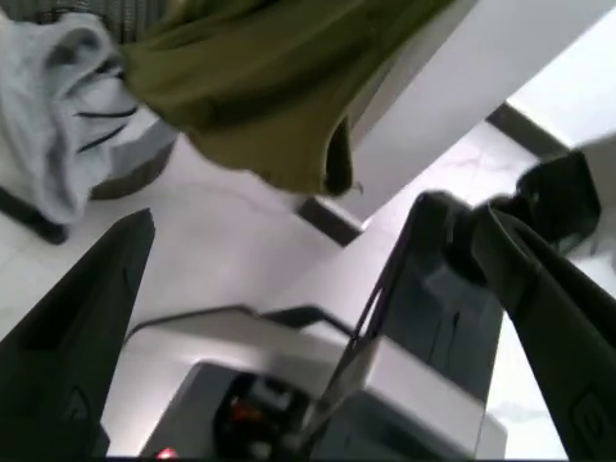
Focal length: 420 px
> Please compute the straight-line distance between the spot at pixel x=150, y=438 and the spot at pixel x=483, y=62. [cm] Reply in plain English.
Roughly 65.8 cm.
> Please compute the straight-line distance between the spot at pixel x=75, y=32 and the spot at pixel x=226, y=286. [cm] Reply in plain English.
Roughly 58.6 cm.
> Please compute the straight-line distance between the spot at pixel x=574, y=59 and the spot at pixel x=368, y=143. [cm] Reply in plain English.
Roughly 111.2 cm.
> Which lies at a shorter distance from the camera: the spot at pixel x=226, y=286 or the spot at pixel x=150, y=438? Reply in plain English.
The spot at pixel x=150, y=438 is closer.
